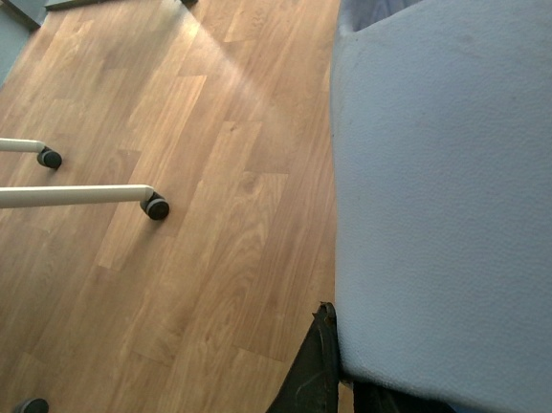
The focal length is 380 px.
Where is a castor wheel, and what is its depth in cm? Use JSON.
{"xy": [156, 207], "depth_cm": 75.0}
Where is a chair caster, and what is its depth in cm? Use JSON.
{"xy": [31, 411], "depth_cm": 70.9}
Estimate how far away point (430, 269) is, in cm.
6.4
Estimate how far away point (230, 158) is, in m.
0.759
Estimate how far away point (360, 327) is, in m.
0.074
